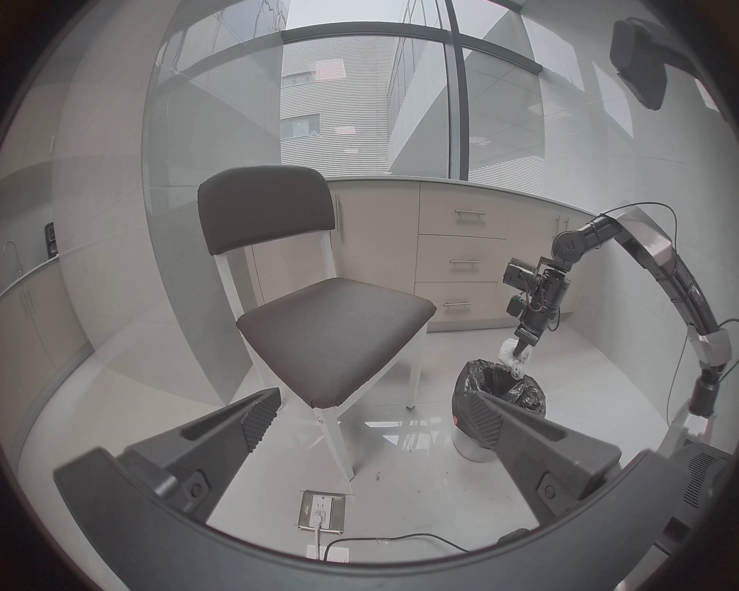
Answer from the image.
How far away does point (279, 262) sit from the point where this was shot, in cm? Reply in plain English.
Looking through the camera, point (279, 262) is about 86.4 centimetres away.
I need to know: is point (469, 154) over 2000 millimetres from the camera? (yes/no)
no
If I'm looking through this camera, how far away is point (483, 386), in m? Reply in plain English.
Looking through the camera, point (483, 386) is about 0.484 metres away.
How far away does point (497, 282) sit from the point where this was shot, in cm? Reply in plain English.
Looking through the camera, point (497, 282) is about 92.2 centimetres away.
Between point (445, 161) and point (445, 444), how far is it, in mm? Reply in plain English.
As the crow flies, point (445, 444) to point (445, 161) is 1556 millimetres.
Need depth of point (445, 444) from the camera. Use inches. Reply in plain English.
Measured from the camera, point (445, 444) is 21.2 inches away.
